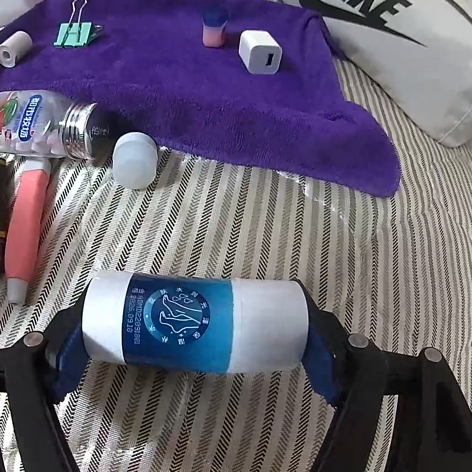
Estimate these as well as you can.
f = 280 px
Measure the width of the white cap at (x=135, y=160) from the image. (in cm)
2.2 centimeters.

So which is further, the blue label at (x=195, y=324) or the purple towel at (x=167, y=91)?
The purple towel.

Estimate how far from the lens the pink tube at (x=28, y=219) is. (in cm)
12.3 centimeters.

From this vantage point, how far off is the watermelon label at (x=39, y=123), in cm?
12.6 centimeters.

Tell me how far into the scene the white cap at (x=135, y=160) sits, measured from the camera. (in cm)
12.9 centimeters.

